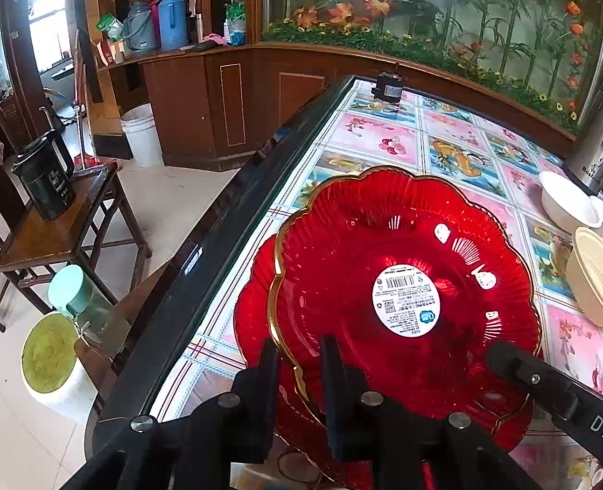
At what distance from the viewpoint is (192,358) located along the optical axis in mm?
171

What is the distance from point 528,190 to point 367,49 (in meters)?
1.093

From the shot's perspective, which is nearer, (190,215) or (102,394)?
(102,394)

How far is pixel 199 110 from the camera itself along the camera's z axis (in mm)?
1340

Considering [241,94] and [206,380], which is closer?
[206,380]

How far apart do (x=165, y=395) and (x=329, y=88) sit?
2.041ft

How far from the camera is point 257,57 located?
1.204 metres

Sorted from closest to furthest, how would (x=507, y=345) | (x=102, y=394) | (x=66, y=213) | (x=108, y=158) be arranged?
(x=507, y=345) → (x=102, y=394) → (x=66, y=213) → (x=108, y=158)

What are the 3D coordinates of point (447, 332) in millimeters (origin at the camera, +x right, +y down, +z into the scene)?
(87, 50, 149)

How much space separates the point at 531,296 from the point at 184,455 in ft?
0.634

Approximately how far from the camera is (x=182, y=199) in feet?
4.745

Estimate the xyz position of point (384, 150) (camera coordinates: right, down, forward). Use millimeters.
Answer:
(115, -134, 378)

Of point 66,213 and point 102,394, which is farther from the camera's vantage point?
point 66,213

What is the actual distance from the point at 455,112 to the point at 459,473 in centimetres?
70.8

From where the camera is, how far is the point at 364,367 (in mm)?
132

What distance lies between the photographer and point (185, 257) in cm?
23.8

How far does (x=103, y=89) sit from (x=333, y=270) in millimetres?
2137

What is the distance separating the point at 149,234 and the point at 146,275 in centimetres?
26.2

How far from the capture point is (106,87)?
1.383 metres

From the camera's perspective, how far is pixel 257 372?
0.090 m

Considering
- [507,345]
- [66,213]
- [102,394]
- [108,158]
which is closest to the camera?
[507,345]

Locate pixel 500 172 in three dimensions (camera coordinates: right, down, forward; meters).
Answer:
(0.328, -0.127, 0.384)

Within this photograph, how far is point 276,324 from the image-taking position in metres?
0.112
